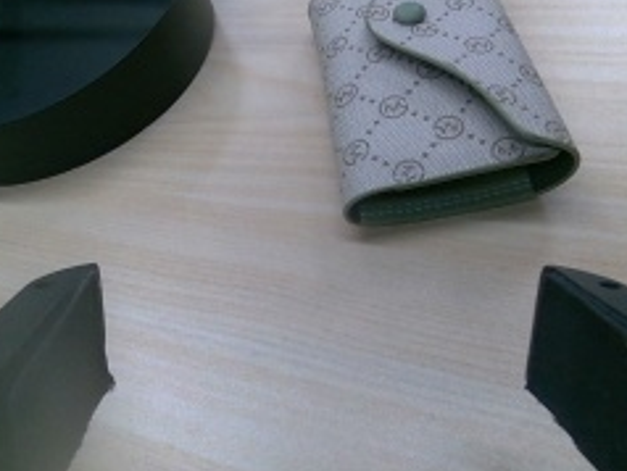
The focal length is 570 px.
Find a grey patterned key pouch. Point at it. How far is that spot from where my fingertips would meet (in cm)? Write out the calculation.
Where the fingertips would meet: at (310, 293), depth: about 11.2 cm
Grey patterned key pouch: at (449, 135), depth: about 16.3 cm
Ahead = object depth - fingertip depth = 16.3 - 11.2 = 5.1 cm
Right of the fingertips: about 4.4 cm
Down from the fingertips: about -4.2 cm
Distance = sqrt(ahead^2 + right^2 + down^2) = sqrt(5.1^2 + 4.4^2 + (-4.2)^2) = 7.9 cm
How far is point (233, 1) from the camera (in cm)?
25.9
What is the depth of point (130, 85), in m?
0.208
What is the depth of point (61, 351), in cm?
8.1
